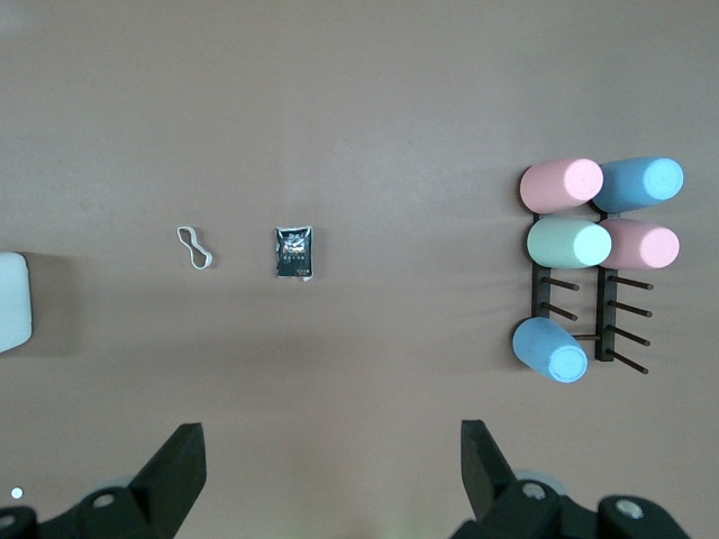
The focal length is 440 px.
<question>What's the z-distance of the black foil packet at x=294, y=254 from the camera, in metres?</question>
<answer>roughly 0.647m</answer>
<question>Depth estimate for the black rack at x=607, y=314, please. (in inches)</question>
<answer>roughly 26.8in</answer>
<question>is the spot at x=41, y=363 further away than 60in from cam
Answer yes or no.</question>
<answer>no</answer>
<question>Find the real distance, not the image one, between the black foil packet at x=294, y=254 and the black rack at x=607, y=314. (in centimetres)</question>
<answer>roughly 49.6cm</answer>
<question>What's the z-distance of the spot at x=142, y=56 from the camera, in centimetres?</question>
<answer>roughly 62.9cm</answer>
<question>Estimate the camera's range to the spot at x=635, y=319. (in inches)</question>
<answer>roughly 27.2in</answer>
